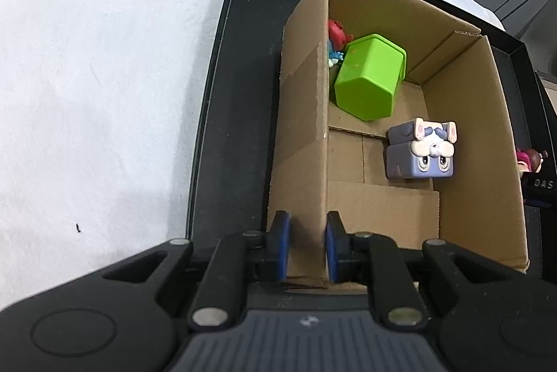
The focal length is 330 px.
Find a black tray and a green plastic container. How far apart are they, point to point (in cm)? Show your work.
Black tray: at (227, 91), depth ≈ 25.4 cm
Green plastic container: at (370, 76), depth ≈ 24.0 cm
Difference in the image plane ≈ 10.9 cm
Depth difference = 25.4 − 24.0 = 1.4 cm
Straight-line distance = √(difference in the image plane² + depth difference²) = √(10.9² + 1.4²) = 11.0 cm
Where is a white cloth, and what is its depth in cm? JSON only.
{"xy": [66, 64], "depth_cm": 21.2}
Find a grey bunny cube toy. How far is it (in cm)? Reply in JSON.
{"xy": [422, 151], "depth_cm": 24.4}
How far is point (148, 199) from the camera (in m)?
0.207
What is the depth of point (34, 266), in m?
0.156
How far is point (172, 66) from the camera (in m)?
0.247
